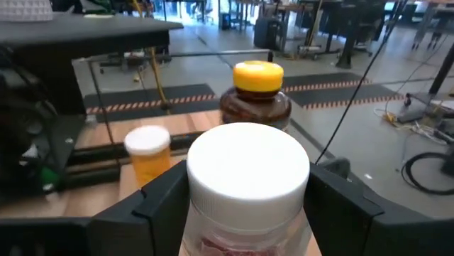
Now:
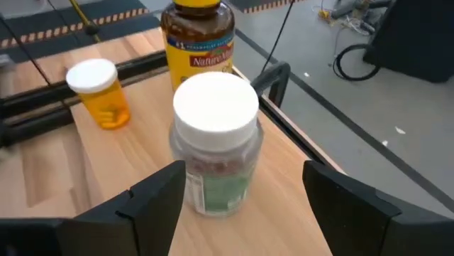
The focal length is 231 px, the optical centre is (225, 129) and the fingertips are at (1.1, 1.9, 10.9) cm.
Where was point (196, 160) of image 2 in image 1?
[211, 246]
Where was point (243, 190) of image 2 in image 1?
out of view
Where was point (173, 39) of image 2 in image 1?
[227, 117]
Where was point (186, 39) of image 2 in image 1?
[240, 119]
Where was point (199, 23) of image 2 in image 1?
[255, 105]
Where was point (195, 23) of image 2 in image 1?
[251, 105]
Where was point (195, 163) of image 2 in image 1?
[211, 252]
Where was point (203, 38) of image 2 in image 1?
[257, 119]
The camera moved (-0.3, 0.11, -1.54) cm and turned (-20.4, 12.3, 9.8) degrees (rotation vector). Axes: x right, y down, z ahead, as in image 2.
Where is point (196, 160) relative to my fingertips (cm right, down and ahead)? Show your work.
Match in image 1: (211, 246)
Lens distortion: too large to triangulate
Depth: about 14.1 cm
Right of the camera = (x - centre x) * depth / focal length = (196 - 225) * 14.1 / 231 = -1.8 cm
Down from the camera = (y - centre y) * depth / focal length = (160 - 129) * 14.1 / 231 = 1.9 cm
From the fingertips = (right, down, depth) - fingertips = (-1.8, 1.9, 14.1) - (1.1, 1.9, 10.9) = (-2.9, 0.0, 3.2) cm
Is that point where the fingertips would close? no
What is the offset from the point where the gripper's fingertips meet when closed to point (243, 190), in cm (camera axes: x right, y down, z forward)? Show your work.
Match in image 1: out of view, so can't triangulate
Depth: about 17.9 cm
Right of the camera = (x - centre x) * depth / focal length = (243 - 225) * 17.9 / 231 = 1.4 cm
Down from the camera = (y - centre y) * depth / focal length = (190 - 129) * 17.9 / 231 = 4.7 cm
From the fingertips = (right, down, depth) - fingertips = (1.4, 4.7, 17.9) - (1.1, 1.9, 10.9) = (0.3, 2.8, 7.0) cm
Is that point where the fingertips would close? no
